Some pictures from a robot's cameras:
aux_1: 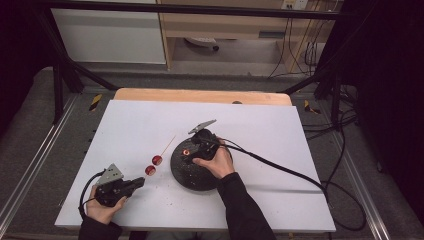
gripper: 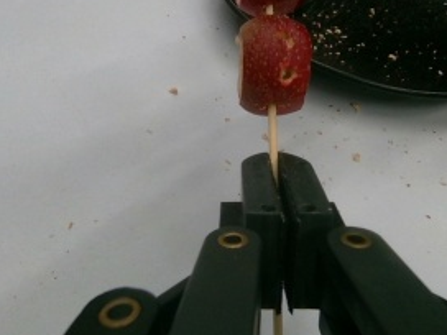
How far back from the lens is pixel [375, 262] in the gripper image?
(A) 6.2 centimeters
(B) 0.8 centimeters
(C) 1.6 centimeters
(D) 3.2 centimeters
(A)
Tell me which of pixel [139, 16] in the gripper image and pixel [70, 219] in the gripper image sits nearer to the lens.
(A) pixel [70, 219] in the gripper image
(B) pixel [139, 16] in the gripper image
(A)
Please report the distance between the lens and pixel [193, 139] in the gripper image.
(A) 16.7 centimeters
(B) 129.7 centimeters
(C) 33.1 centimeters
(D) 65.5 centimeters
(A)
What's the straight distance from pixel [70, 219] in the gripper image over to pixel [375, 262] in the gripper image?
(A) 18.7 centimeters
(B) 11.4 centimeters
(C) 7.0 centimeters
(B)
